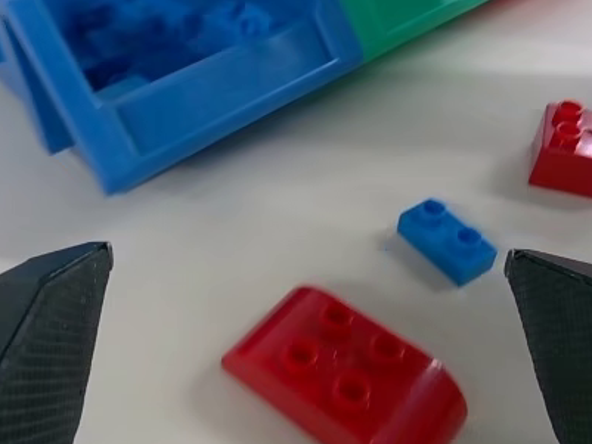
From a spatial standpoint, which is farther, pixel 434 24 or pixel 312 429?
pixel 434 24

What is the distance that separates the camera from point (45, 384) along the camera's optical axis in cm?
7.0

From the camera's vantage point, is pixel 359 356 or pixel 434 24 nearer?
pixel 359 356

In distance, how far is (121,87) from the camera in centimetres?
24.1

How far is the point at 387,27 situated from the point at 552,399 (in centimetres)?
20.5

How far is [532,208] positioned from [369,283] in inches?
2.96

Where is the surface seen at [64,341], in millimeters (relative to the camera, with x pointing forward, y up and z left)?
(78, -16, 32)

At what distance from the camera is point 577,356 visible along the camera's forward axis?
0.083m

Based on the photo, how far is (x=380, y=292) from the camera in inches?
7.70

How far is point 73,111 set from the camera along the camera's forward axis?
192mm

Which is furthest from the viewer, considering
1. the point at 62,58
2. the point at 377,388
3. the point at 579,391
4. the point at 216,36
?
the point at 216,36

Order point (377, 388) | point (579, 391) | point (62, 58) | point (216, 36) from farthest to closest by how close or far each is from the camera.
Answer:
point (216, 36) > point (62, 58) > point (377, 388) > point (579, 391)

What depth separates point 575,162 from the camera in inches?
8.80

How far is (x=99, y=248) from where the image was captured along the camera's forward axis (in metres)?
0.097

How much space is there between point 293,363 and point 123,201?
0.110m

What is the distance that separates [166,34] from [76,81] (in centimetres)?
11.5

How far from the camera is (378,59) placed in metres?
0.302

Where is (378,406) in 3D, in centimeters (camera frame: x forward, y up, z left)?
(15.0, -4.7, -2.1)

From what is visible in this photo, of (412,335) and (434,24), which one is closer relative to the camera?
(412,335)

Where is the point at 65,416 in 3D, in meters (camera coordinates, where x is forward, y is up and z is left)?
(0.077, -0.027, 0.031)

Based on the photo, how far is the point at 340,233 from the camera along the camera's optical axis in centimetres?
21.5

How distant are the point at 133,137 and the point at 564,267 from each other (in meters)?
0.154
